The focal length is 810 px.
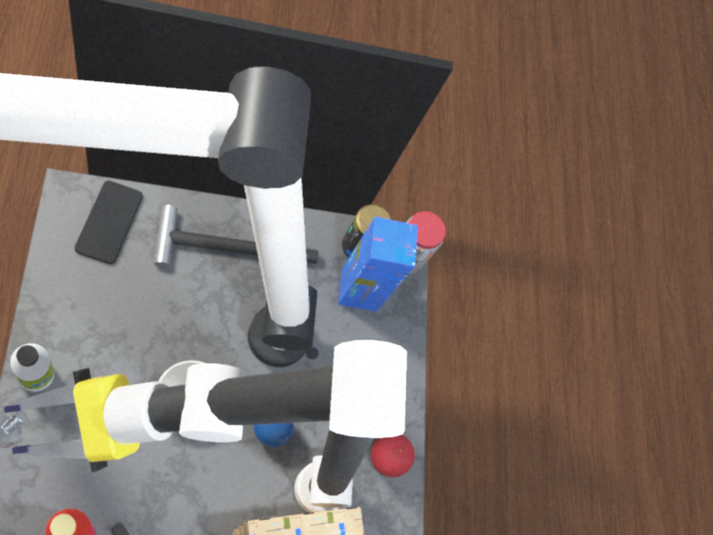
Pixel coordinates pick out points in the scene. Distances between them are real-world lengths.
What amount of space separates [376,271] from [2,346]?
1084 millimetres

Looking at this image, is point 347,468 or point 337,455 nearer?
point 337,455

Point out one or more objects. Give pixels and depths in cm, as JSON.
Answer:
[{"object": "bottle", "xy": [32, 367], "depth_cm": 122.1}, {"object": "phone", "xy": [109, 222], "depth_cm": 143.2}, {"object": "hammer", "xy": [200, 241], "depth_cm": 144.4}, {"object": "bolt", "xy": [11, 428], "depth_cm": 98.7}]

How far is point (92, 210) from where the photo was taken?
1432mm

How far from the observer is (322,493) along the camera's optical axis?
1.24m

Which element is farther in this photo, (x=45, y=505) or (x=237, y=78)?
(x=45, y=505)

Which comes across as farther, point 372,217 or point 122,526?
point 372,217

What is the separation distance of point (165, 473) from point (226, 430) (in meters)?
0.53

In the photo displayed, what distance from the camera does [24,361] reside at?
120.3 centimetres

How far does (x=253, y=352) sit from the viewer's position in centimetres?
140.8

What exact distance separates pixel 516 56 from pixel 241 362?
5.503ft

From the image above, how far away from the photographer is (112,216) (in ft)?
4.72

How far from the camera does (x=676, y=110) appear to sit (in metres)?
2.75

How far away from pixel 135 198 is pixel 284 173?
741 millimetres

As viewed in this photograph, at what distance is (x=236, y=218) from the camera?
1503 millimetres

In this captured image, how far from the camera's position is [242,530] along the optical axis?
118.1 cm

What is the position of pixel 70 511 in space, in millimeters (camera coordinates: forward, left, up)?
(1119, 393, -335)

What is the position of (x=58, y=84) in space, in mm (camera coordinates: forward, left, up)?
(780, 286, 176)
